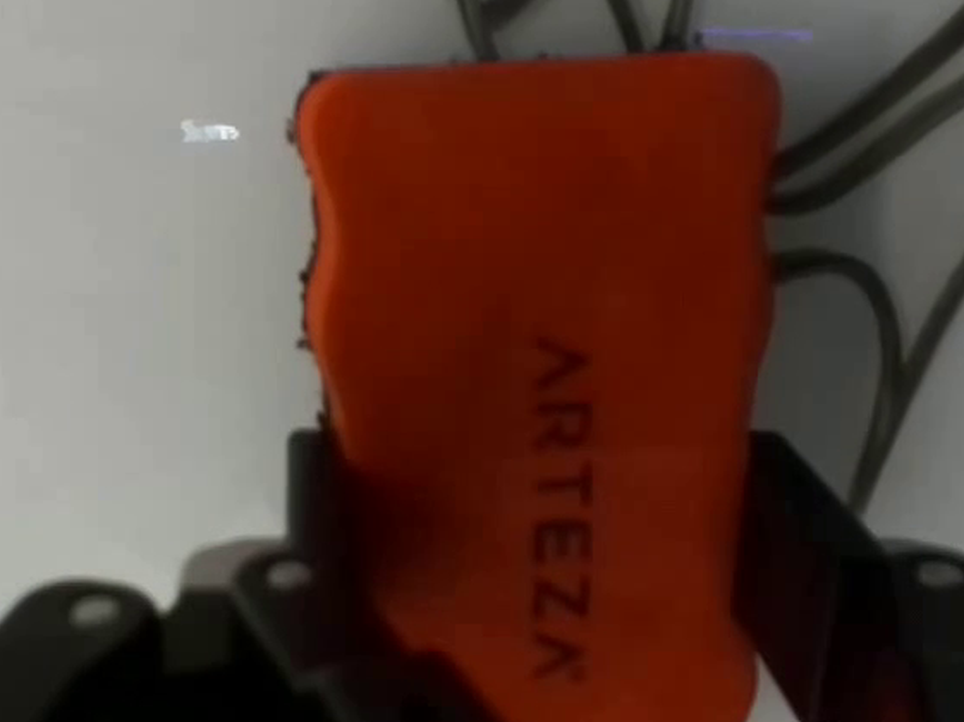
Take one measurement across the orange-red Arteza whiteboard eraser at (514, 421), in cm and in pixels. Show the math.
True span ≈ 4.9 cm
Opposite edges: (330, 421), (748, 421)
Apparent span = 748 − 330 = 418 px
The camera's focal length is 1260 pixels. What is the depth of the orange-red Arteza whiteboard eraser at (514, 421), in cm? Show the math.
Distance from the camera = focal length × true span ÷ apparent span = 1260 × 4.9 ÷ 418 = 14.8 cm
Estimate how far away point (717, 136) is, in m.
0.140
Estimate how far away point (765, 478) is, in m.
0.150
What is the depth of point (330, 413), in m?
0.151
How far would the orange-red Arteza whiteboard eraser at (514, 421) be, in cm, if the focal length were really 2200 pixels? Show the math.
Distance from the camera = focal length × true span ÷ apparent span = 2200 × 4.9 ÷ 418 = 25.8 cm
